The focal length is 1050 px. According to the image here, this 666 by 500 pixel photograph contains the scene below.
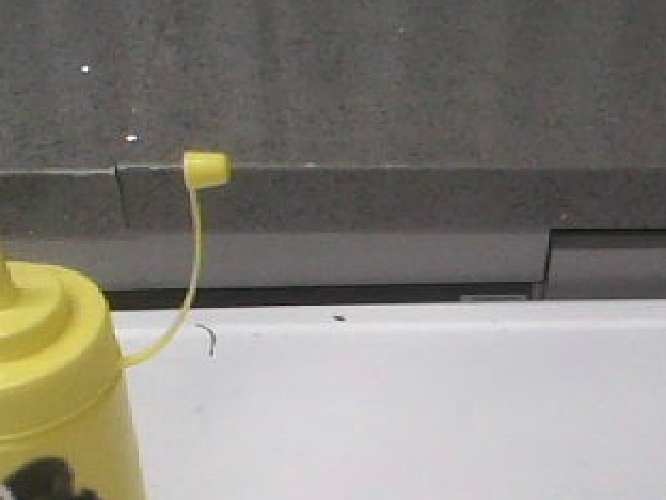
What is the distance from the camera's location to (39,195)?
538 millimetres

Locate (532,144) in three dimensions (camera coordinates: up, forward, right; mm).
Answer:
(56, 547, 105)

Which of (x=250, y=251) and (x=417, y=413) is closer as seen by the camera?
(x=417, y=413)

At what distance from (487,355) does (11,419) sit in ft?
0.970

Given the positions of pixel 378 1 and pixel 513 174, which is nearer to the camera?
pixel 513 174

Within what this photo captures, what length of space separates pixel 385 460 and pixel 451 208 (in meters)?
0.135

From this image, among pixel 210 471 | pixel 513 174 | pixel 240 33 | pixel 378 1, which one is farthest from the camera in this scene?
pixel 378 1

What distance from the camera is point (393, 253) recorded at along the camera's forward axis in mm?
575

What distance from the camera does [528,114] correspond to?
0.572 metres

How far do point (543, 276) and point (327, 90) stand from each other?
161 millimetres

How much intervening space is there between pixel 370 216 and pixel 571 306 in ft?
0.424

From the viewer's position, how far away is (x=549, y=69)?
617 mm

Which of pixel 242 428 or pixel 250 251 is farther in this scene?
pixel 250 251

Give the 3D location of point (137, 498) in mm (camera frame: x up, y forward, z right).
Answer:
(-86, 374, -67)

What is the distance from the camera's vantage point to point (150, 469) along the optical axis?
1.627 feet

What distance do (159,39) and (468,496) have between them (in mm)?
339

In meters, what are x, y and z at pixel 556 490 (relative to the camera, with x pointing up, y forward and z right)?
(-0.110, 0.478, 0.102)

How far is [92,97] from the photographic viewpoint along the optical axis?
0.590 m

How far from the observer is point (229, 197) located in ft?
1.774

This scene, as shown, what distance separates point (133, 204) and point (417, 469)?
19.4cm

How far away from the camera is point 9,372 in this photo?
1.019ft

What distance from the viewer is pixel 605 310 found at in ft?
1.904

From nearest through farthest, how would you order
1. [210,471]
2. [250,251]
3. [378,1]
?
1. [210,471]
2. [250,251]
3. [378,1]
